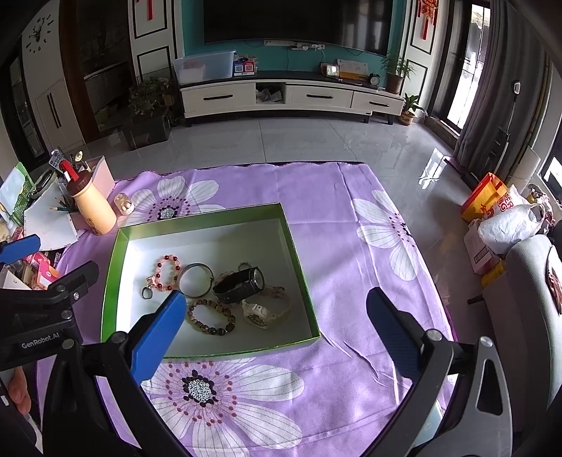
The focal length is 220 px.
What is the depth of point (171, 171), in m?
1.237
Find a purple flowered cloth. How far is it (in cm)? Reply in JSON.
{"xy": [322, 399], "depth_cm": 21.5}
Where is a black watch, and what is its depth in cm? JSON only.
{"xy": [235, 289], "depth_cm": 26.6}
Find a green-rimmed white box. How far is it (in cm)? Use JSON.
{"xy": [254, 235], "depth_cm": 37.3}
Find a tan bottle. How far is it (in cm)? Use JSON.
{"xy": [94, 208], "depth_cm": 32.3}
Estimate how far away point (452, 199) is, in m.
1.197
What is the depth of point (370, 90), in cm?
151.3
